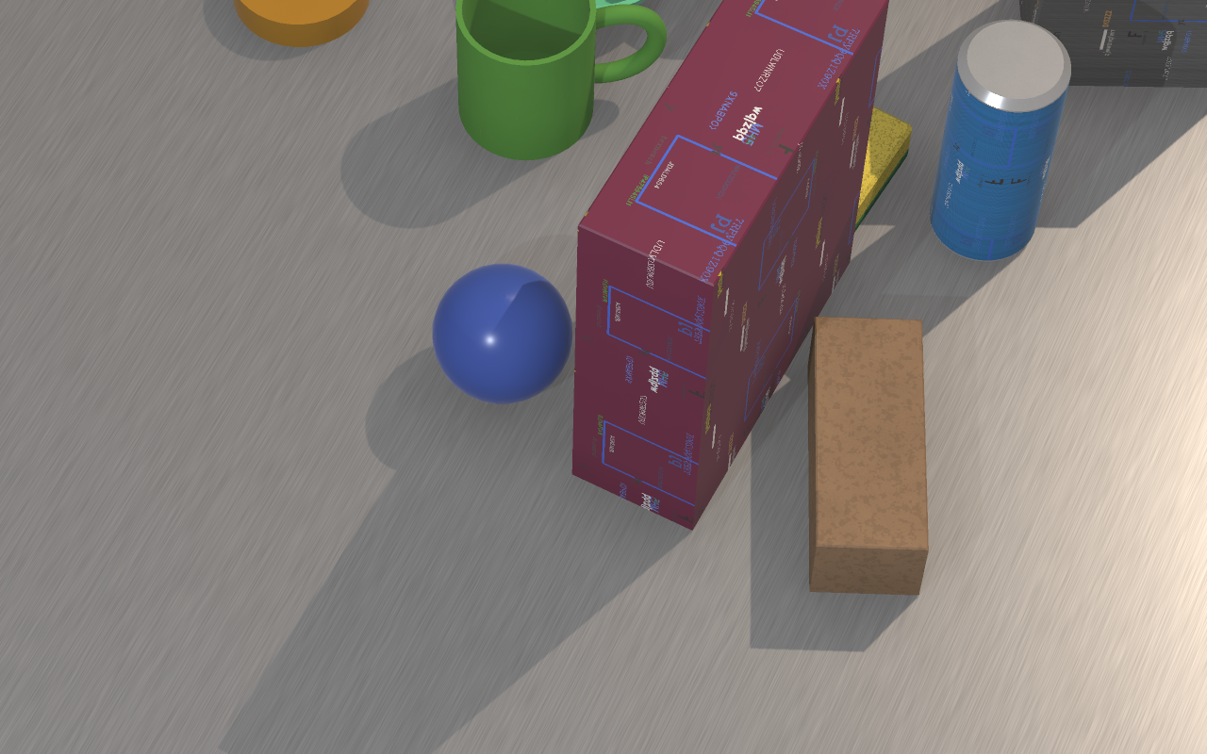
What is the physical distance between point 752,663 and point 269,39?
425mm

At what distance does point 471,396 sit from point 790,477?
15.6cm

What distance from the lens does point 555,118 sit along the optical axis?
65.17 inches

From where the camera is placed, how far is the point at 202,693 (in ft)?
5.00

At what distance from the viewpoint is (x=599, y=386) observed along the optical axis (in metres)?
1.51

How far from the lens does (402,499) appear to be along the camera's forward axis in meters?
1.58

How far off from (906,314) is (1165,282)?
0.13 meters

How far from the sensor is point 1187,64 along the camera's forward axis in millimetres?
1694

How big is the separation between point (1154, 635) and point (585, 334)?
0.31 meters

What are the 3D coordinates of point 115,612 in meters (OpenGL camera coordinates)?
(-0.225, -0.108, -1.544)

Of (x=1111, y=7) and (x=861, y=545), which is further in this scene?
(x=1111, y=7)

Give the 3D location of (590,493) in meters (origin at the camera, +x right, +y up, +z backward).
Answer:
(-0.006, -0.055, -1.581)

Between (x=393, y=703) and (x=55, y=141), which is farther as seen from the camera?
(x=55, y=141)

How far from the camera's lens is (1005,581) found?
1.56 meters

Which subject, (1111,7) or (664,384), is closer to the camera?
(664,384)

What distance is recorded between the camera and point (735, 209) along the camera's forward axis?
55.53 inches

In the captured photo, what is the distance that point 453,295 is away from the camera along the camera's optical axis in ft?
5.15
